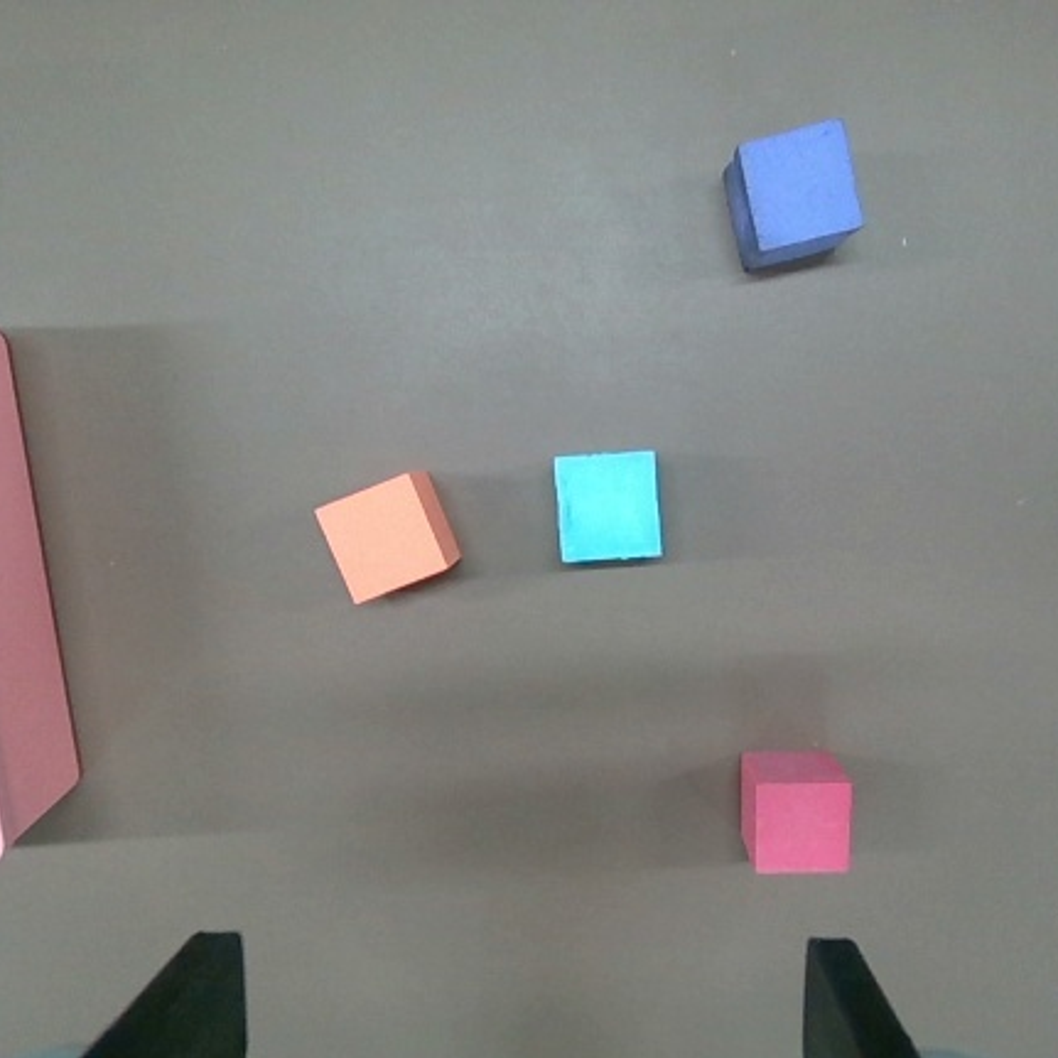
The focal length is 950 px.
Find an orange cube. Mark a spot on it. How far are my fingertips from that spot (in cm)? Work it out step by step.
Where the fingertips would meet: at (529, 959), depth ≈ 16.4 cm
Orange cube: at (389, 533), depth ≈ 55.1 cm
Forward = object depth − fingertip depth = 55.1 − 16.4 = 38.7 cm
Right of the fingertips ≈ -10.5 cm
Down from the fingertips ≈ -10.0 cm
Distance = √(forward² + right² + down²) = √(38.7² + (-10.5)² + (-10.0)²) = 41.3 cm
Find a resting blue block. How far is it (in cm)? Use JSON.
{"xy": [791, 195], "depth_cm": 52.1}
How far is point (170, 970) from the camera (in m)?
0.14
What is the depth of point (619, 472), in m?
0.55
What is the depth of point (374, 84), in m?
0.56
